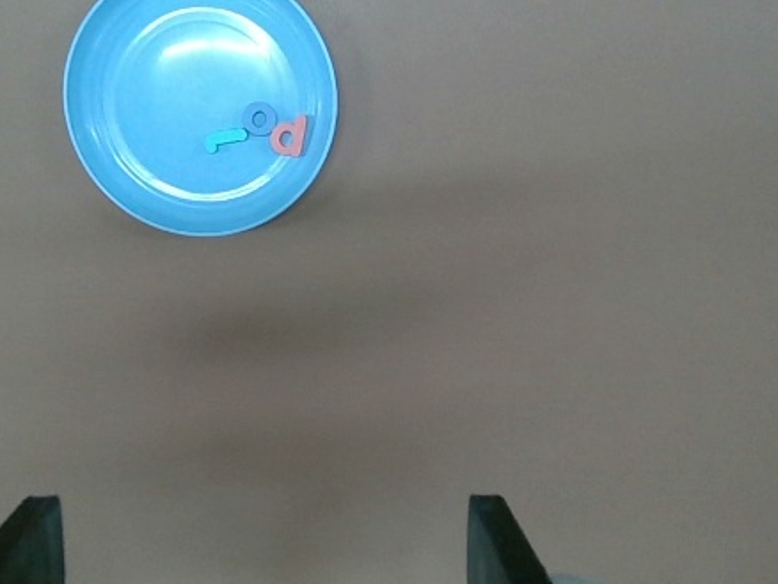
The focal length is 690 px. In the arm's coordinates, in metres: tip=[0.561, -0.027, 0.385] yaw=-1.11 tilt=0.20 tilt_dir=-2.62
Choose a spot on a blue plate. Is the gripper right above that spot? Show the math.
Blue plate: at (201, 84)
Spot straight below the gripper: (290, 193)
Error right in the picture: about -0.065 m
Error up in the picture: about 0.081 m
Picture right, in the arm's axes = (cos(yaw), sin(yaw)) = (cos(-1.11), sin(-1.11)) = (0.445, -0.896)
Picture up, in the arm's axes = (-sin(yaw), cos(yaw)) = (0.896, 0.445)
Move = error right * picture right + error up * picture up = -0.065 * (0.445, -0.896) + 0.081 * (0.896, 0.445) = (0.044, 0.094) m
Target = tip + move = (0.561, -0.027) + (0.044, 0.094) = (0.605, 0.067) m
Distance to move = sqrt(0.044^2 + 0.094^2) = 0.104 m
Lined up (within 0.02 m)? 0.104 >= 0.02, so no
